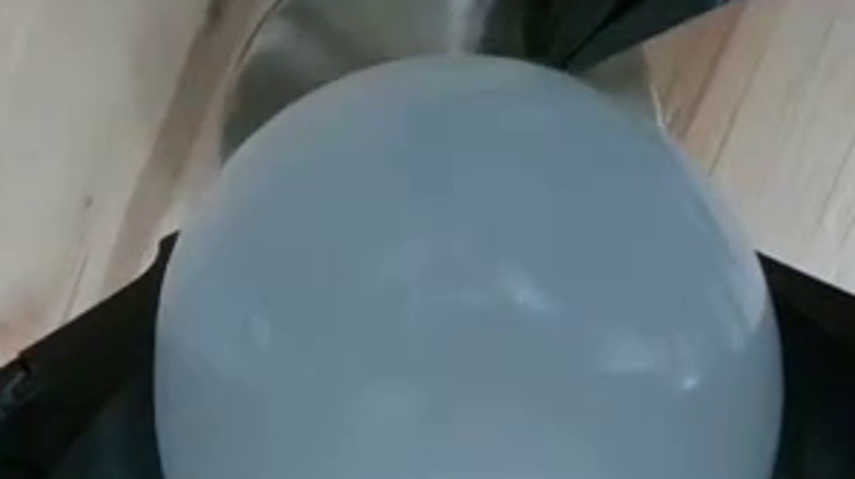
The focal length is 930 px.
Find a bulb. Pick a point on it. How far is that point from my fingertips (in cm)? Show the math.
Where the fingertips would meet: pixel (464, 280), depth ≈ 10.9 cm
Bulb: pixel (471, 362), depth ≈ 7.5 cm
Forward = object depth - fingertip depth = 7.5 - 10.9 = -3.4 cm
Right of the fingertips ≈ -0.3 cm
Down from the fingertips ≈ 0.1 cm
Total distance = √(forward² + right² + down²) = √((-3.4)² + (-0.3)² + 0.1²) = 3.4 cm
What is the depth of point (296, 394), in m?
0.076
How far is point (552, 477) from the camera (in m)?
0.074
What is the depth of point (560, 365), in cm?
7.5
